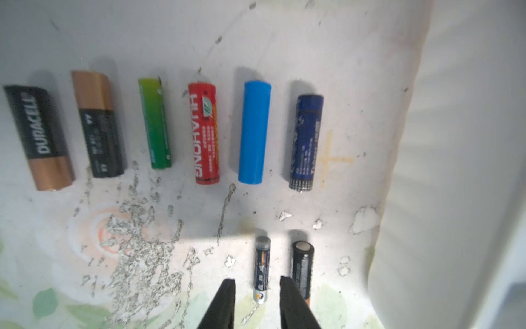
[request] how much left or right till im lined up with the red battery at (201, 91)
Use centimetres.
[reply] Roughly 2.7 cm to the left.
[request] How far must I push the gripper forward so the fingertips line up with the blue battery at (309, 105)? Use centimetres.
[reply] That'd be 3.4 cm.
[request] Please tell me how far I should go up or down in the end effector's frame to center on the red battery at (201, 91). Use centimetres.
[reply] In the gripper's frame, the vertical correction needed to align with the red battery at (201, 91) is 8.1 cm up.
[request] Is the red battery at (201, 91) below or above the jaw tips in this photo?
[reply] In the photo, the red battery at (201, 91) is above the jaw tips.
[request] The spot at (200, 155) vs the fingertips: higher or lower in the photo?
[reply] The spot at (200, 155) is higher in the photo.
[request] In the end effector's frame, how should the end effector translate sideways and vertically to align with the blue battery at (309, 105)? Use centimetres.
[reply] Move 2.6 cm to the right and 7.5 cm up.
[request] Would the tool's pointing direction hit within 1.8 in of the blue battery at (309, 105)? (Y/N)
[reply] N
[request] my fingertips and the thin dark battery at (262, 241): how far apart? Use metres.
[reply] That's about 0.023 m.
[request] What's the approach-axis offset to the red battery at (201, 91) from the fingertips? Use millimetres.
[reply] About 32 mm, forward only.
